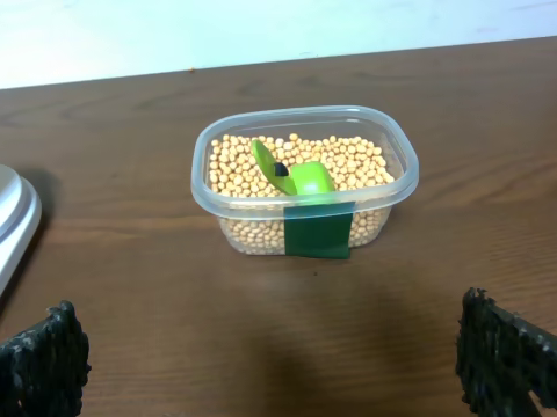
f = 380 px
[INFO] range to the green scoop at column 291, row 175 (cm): 27
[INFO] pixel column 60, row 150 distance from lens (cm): 43
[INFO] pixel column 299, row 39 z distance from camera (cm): 56
